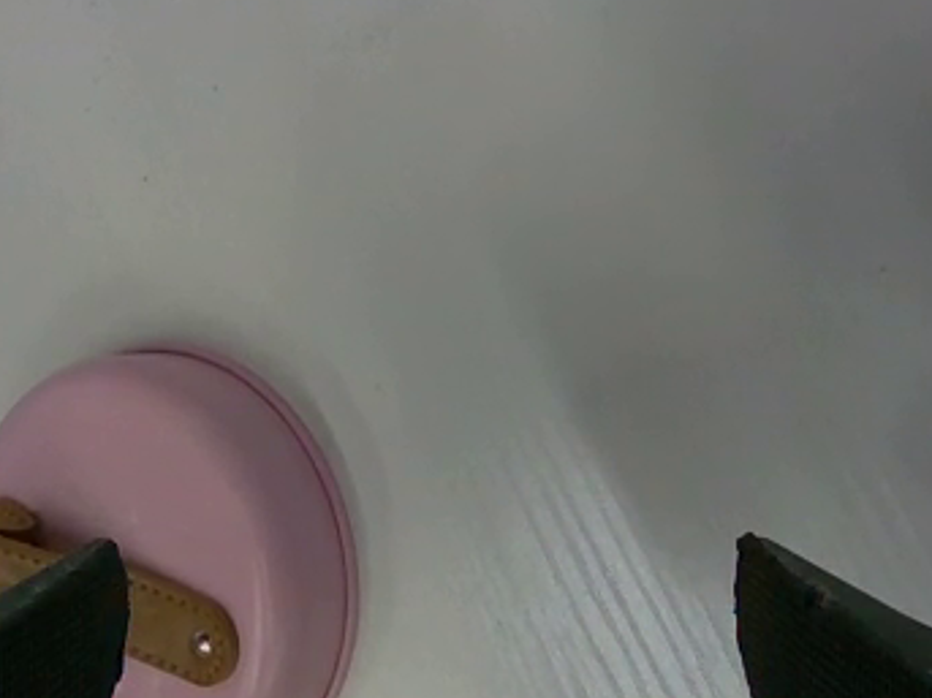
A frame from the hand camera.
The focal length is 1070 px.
Relative to my gripper, is the brown strap handle on the left or the right? -> left
I want to know the distance between the gripper fingertips and the pink lid seen at 161,452. (Unit: inches) -> 3.9
How far ahead along the tool axis is the brown strap handle from the TCP? (Unit: inches) -> 1.2
